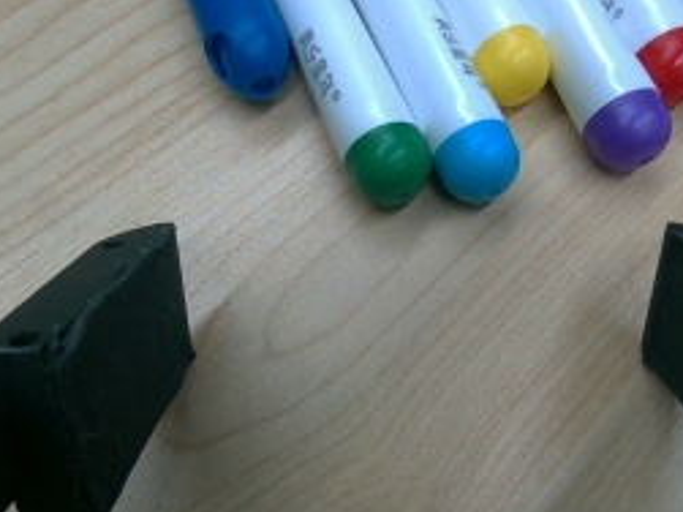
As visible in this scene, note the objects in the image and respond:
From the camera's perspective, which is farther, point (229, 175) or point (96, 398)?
point (229, 175)

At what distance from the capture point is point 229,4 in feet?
0.385

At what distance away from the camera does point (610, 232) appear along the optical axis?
10.8 centimetres

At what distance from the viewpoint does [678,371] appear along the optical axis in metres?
0.082

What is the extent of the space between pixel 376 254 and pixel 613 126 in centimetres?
4.9

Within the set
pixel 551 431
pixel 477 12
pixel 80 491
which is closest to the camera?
pixel 80 491

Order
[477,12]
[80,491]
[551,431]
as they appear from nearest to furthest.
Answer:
[80,491] → [551,431] → [477,12]

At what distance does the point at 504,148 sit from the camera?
10.2cm

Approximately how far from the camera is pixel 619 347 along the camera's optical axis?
0.098 meters

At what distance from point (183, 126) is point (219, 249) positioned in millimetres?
30

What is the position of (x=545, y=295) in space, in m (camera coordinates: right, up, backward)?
(0.036, -0.007, -0.103)

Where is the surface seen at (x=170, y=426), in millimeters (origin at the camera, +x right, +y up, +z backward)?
(-28, -28, -97)

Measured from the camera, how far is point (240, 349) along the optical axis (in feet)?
0.334

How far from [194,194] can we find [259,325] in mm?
30

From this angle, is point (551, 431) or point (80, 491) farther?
point (551, 431)

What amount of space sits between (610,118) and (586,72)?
0.035 feet

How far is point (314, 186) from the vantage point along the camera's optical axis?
0.379ft

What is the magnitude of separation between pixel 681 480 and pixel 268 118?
0.327 ft

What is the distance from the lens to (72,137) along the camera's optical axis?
12.3cm

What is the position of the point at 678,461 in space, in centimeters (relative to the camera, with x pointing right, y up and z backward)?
(5.4, -3.3, -8.9)

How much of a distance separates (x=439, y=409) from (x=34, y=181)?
8.9cm

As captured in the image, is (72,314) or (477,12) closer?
(72,314)

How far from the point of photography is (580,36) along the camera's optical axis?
0.111 m
